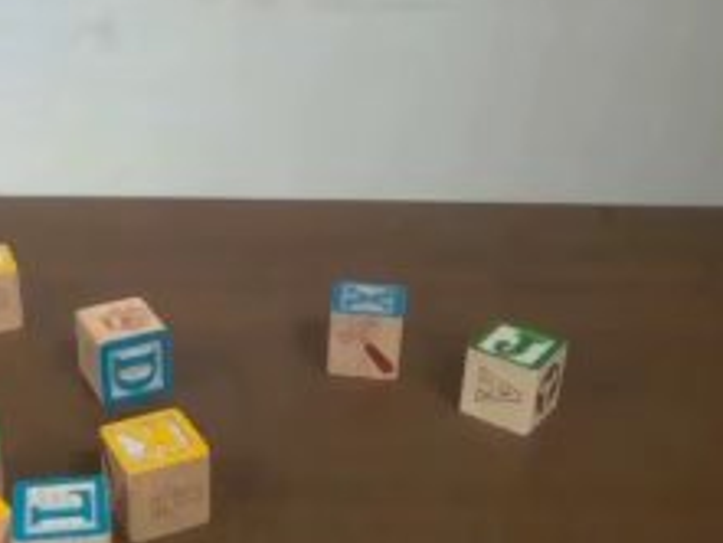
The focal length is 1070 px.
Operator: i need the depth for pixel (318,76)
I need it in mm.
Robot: 619
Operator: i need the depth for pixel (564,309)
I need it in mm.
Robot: 539
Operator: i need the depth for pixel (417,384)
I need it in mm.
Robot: 466
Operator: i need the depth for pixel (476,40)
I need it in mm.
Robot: 618
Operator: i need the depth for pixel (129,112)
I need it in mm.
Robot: 616
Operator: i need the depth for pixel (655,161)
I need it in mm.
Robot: 659
